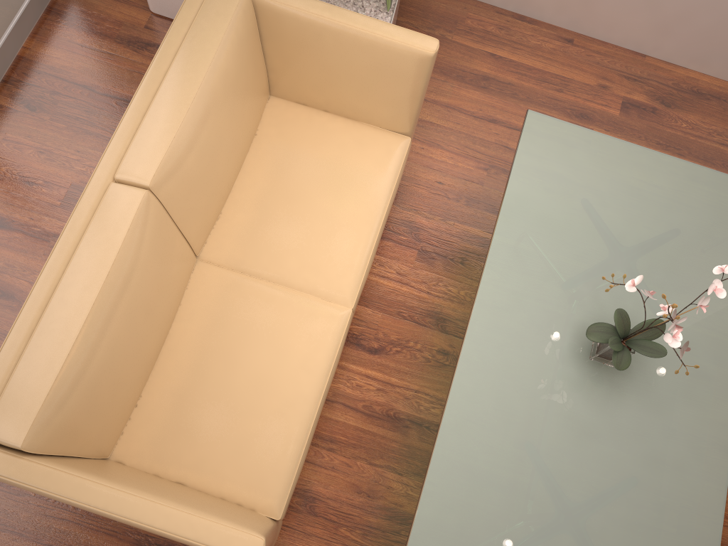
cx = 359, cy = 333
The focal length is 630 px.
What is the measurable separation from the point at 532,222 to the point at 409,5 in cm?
163

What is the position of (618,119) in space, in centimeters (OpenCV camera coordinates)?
(127, -105, 307)

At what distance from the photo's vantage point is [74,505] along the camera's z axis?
161 cm

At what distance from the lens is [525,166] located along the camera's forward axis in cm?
229

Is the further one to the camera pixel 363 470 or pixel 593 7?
pixel 593 7

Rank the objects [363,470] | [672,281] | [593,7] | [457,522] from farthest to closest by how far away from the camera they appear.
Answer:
[593,7], [363,470], [672,281], [457,522]

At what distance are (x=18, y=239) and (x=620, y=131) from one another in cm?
280

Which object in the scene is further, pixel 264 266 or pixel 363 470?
pixel 363 470

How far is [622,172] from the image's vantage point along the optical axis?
2.32 metres

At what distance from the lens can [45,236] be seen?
8.67ft

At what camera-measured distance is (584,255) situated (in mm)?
2201

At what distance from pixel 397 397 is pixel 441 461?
65 centimetres

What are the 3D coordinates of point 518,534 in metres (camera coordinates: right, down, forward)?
(0.48, 0.61, 1.90)

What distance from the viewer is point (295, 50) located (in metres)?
2.26

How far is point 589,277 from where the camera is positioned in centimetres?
218

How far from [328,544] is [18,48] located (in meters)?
2.60

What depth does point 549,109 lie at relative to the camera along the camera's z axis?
3060mm

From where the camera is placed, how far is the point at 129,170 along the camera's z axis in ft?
6.10

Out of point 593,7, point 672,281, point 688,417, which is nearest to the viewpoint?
point 688,417

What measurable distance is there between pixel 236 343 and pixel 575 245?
1232 mm

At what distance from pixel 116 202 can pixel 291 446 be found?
3.03ft

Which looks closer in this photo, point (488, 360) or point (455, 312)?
point (488, 360)

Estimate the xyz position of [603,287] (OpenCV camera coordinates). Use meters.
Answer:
(0.85, -0.16, 2.17)
